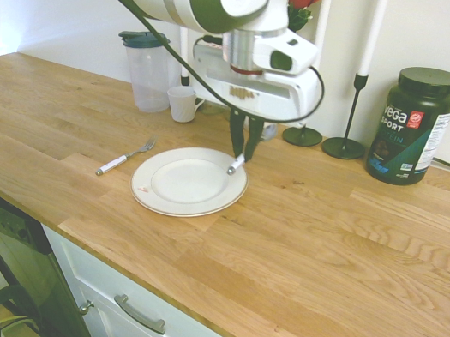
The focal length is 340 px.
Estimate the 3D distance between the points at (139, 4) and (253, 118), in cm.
22.6
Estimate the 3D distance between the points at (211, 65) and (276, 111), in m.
0.123
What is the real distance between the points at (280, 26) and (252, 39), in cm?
4.2
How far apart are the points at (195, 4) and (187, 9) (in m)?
0.015
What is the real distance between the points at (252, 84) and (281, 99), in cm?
5.1
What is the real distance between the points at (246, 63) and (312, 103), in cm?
11.2
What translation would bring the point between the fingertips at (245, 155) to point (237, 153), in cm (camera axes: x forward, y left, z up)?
-0.8, 1.4, 0.4
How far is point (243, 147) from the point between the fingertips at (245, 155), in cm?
1.8
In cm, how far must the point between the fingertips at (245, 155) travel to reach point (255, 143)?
3.5
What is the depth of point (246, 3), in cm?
36.6
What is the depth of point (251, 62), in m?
0.455
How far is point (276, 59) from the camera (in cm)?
44.2
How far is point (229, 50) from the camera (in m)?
0.461
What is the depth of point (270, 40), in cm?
43.7
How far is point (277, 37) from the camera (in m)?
0.444
